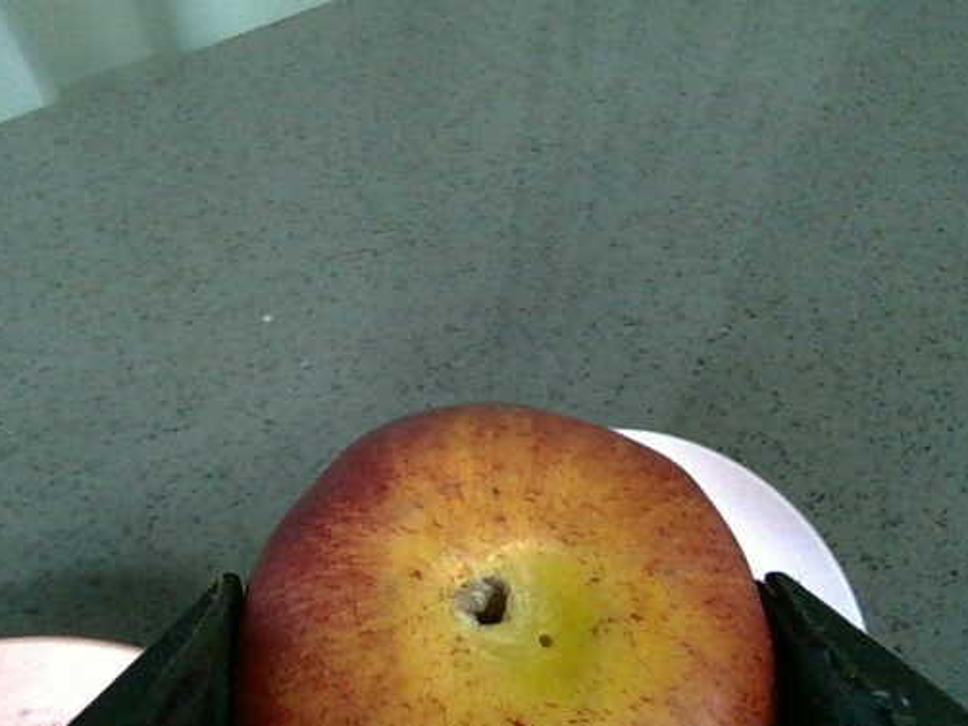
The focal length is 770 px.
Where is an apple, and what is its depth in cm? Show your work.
Pixel: (507, 661)
Opposite edges: (237, 648), (770, 648)
Span in pixels = 770 - 237 = 533 px
Physical span ≈ 6.0 cm
Depth = focal length × physical span / span in pixels = 770 × 6.0 / 533 = 8.7 cm
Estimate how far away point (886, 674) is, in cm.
7.8
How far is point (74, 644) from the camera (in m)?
0.210
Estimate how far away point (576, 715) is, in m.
0.077
